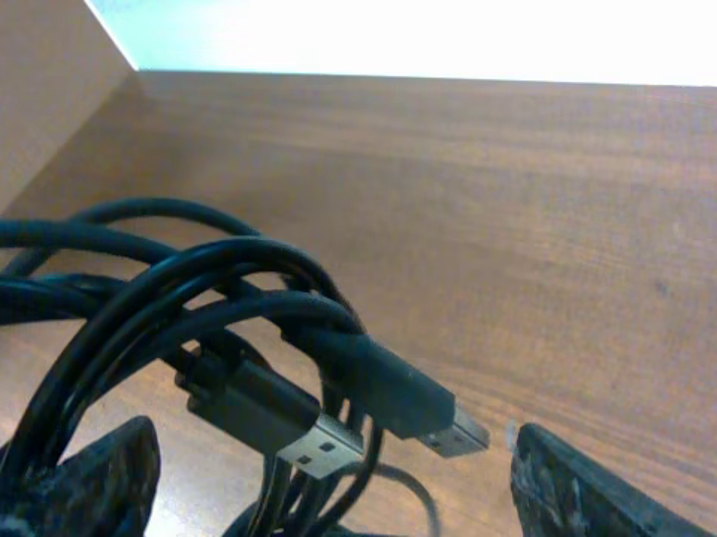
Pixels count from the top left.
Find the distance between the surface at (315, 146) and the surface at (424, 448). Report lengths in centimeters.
40.4 cm
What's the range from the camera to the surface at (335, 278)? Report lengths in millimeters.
506 mm
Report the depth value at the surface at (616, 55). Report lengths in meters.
0.530 m
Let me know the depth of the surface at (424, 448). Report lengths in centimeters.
38.7 cm
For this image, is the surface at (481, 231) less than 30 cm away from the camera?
no
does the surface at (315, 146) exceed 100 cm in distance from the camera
no
